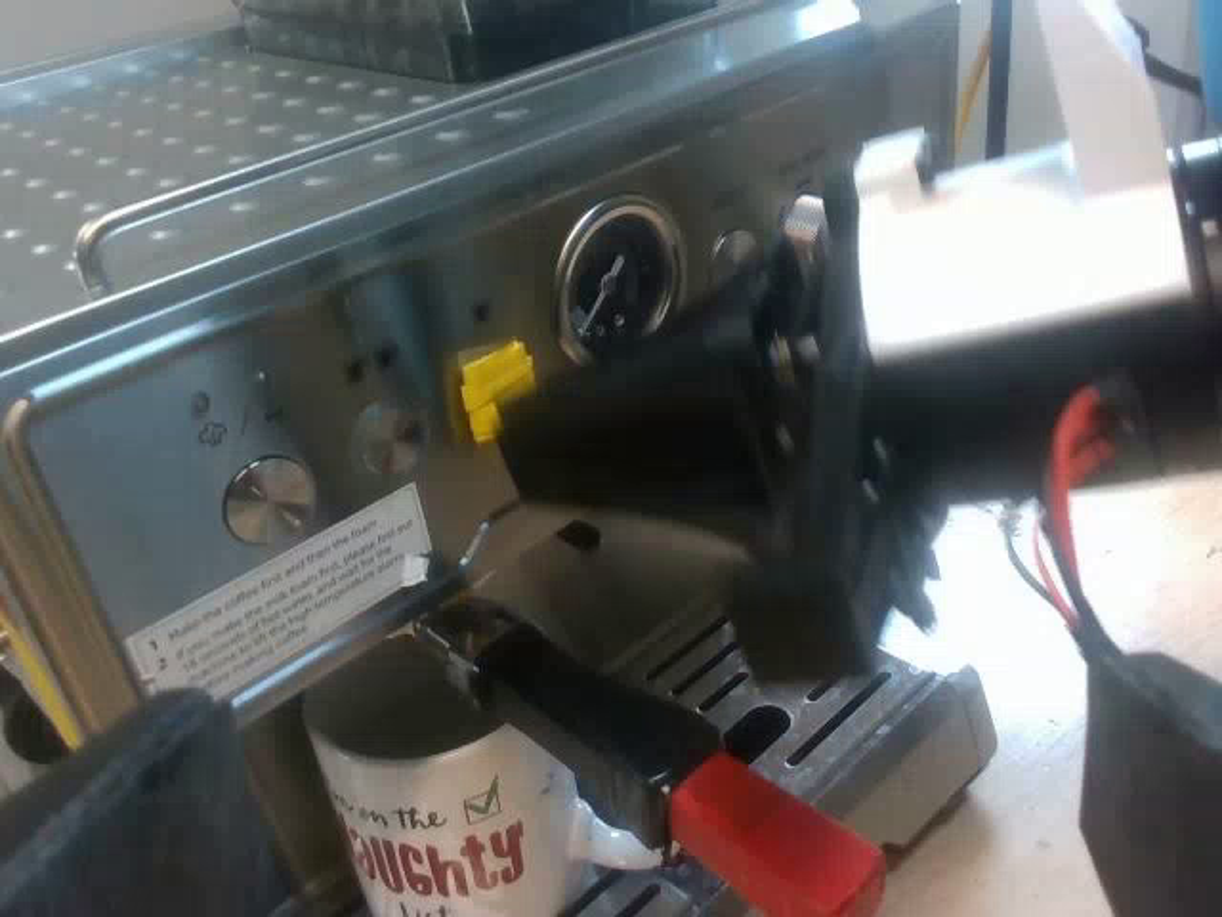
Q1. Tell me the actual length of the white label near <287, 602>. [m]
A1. close to 0.067 m

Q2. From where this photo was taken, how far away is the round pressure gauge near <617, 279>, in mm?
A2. Its depth is about 291 mm.

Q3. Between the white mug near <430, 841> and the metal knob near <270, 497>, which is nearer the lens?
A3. The metal knob is closer.

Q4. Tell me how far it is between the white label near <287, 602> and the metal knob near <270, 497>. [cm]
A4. Close to 2.5 cm.

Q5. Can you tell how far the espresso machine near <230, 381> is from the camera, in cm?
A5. Somewhere near 22.2 cm.

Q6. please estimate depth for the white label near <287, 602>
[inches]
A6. The white label near <287, 602> sits about 9.8 in away.

